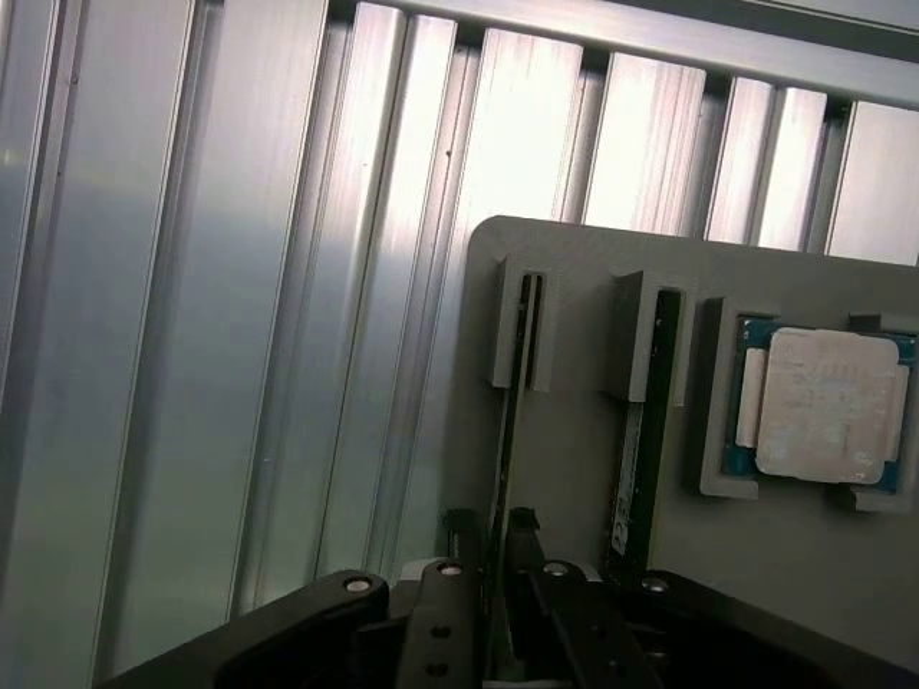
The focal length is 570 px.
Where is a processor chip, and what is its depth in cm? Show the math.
Pixel: (826, 404)
Opposite edges: (823, 481), (841, 331)
Apparent span = sqrt((841 - 823)**2 + (481 - 331)**2) = 151 px
Real span ~ 4.3 cm
Depth = focal length * real span / apparent span = 570 * 4.3 / 151 = 16.2 cm
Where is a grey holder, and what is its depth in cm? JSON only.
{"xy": [575, 373], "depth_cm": 16.9}
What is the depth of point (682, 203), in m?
0.177
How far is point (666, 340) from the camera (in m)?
0.146
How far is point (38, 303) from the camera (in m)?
0.171
